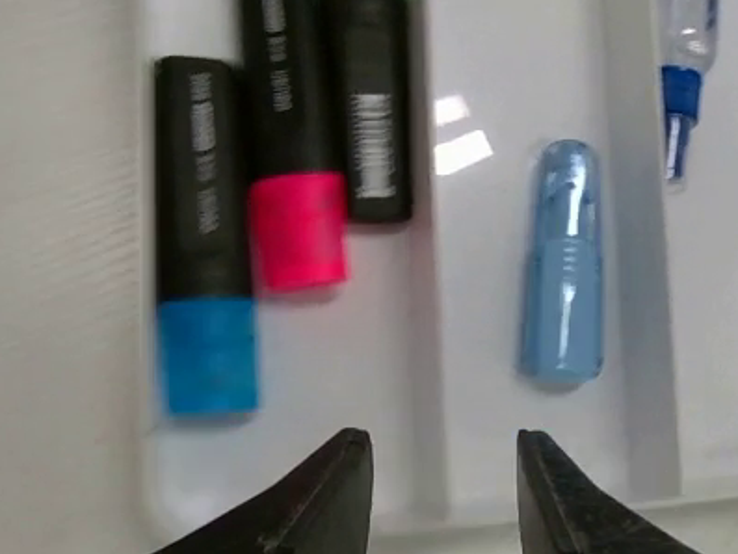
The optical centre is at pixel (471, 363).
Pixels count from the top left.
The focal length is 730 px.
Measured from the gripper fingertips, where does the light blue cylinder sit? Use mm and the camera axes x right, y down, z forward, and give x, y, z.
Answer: 39, -51, 99
